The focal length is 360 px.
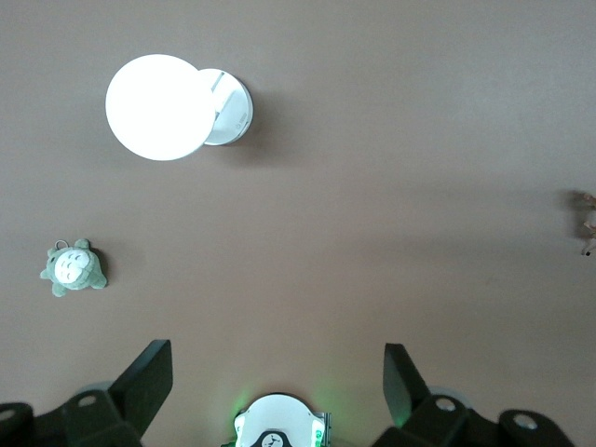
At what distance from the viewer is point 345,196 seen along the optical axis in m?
0.63

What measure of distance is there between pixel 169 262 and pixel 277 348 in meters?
0.27

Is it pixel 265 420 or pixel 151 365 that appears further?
pixel 265 420

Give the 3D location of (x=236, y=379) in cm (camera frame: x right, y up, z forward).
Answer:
(-13.3, -31.2, 73.7)

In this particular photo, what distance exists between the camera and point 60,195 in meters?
0.66

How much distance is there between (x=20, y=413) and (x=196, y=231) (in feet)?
1.89

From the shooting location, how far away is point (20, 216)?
675 millimetres

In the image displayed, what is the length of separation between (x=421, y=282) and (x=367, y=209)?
170 millimetres

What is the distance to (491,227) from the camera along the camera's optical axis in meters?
0.63

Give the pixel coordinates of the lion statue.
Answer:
[593,226]

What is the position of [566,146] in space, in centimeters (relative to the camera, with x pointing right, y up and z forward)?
(43.7, 13.3, 58.7)

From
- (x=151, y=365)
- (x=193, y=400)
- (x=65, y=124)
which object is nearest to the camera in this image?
(x=151, y=365)

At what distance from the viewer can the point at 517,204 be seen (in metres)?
0.61

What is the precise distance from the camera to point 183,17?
574 mm

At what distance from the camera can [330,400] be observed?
2.412 ft

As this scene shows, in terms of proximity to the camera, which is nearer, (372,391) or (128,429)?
(128,429)

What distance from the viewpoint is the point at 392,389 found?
0.443ft

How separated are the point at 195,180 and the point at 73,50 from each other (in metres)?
0.29
